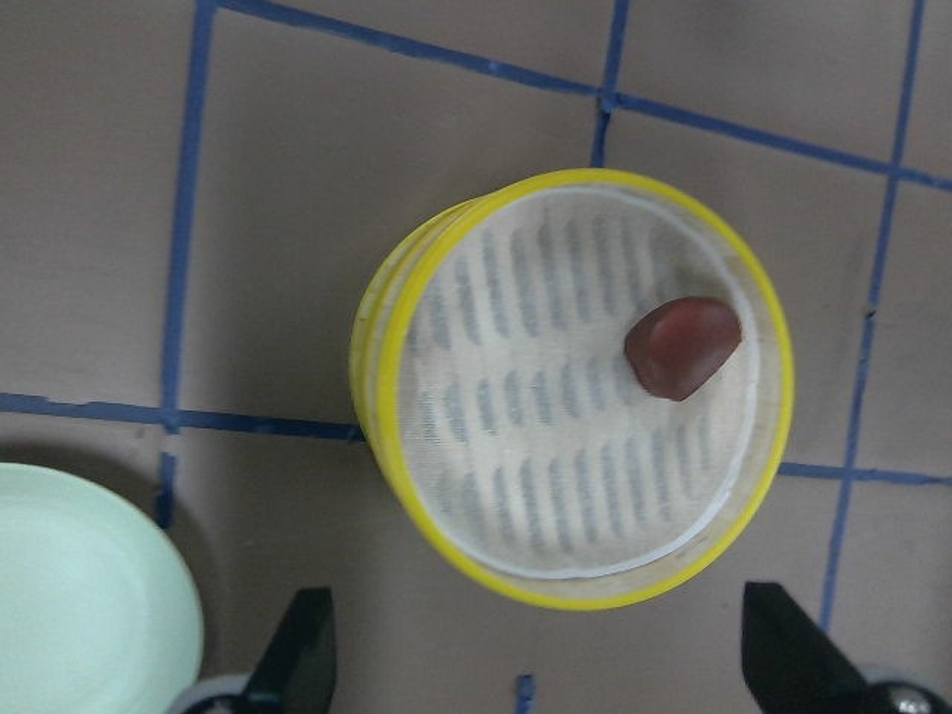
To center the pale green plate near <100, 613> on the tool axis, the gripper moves 23.5 cm left and 11.7 cm down.
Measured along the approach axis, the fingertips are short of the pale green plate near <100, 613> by 22.6 cm.
